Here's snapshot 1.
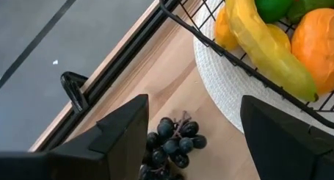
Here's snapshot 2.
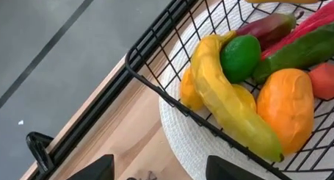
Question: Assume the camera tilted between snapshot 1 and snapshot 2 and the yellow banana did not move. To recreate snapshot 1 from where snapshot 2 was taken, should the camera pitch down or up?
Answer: Down.

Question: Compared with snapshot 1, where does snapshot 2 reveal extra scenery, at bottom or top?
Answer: Top.

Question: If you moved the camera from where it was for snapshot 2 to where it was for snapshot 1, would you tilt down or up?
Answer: Down.

